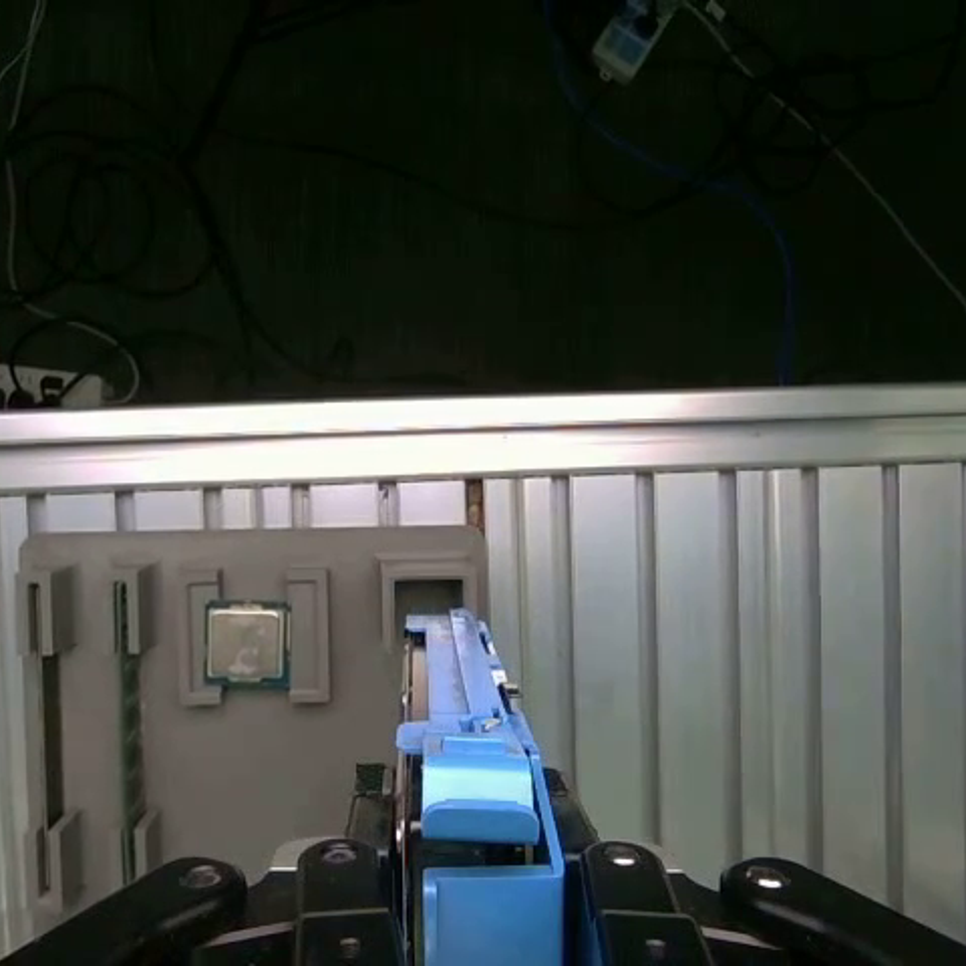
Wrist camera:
- How far should the jaws open to grab the chip @ (248, 649)?
A. 3.7 centimeters
B. 2.6 centimeters
- A
- So how far away from us is the power strip @ (5, 379) in this picture?
A. 248.6 centimeters
B. 363.3 centimeters
C. 170.1 centimeters
D. 116.4 centimeters
- D
- which of the chip @ (248, 649) and the disk @ (461, 695) does the camera see from farther away
A. the disk
B. the chip
- B
- From where this photo was taken, how far away is the grey holder plate @ (248, 797)?
A. 63.2 centimeters
B. 20.4 centimeters
C. 35.9 centimeters
- C
